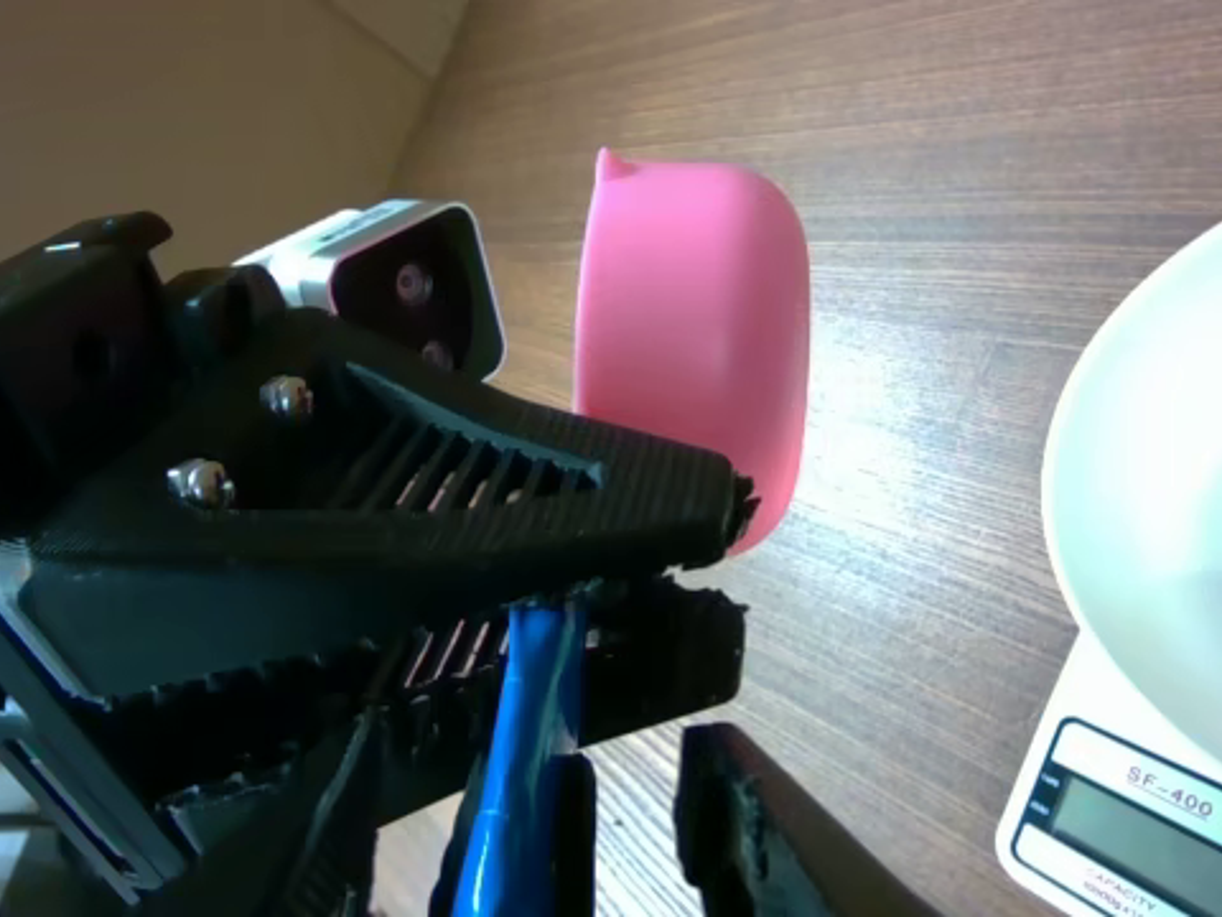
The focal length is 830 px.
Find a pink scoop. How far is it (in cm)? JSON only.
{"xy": [693, 276], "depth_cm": 11.4}
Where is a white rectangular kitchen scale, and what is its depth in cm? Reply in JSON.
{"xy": [1141, 836], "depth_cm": 26.2}
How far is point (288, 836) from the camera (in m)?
0.07
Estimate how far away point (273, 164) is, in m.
0.77
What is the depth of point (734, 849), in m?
0.08
